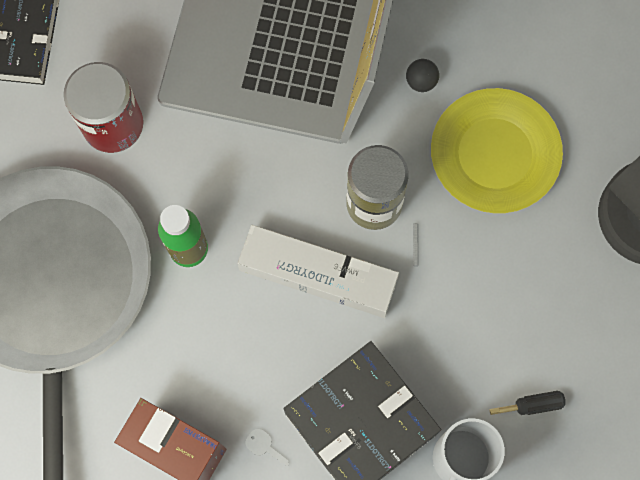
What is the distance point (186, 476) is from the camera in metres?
1.265

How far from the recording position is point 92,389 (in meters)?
1.382

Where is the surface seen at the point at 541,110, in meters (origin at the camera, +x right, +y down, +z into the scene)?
(0.263, -0.154, 1.442)

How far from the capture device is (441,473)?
132.1 cm

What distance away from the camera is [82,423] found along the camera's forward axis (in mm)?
1373

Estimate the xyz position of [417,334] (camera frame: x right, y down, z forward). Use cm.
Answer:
(11.2, 10.8, 139.5)

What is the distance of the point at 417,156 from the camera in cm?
144.7

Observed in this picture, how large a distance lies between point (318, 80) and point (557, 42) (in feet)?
0.971

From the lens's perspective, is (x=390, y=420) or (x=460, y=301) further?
(x=460, y=301)

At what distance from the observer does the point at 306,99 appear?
4.763 ft

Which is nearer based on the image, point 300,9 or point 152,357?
point 152,357

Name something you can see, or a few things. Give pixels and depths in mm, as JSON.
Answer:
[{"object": "can", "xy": [376, 187], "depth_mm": 1311}, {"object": "screwdriver", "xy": [535, 404], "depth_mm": 1354}]

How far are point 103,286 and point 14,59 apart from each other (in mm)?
298

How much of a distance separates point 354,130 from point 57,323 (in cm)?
41.5

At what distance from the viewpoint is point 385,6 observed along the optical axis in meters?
1.257

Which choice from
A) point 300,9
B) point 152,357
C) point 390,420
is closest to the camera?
point 390,420

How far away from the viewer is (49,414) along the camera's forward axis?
132.2cm

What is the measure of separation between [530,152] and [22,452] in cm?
68.1
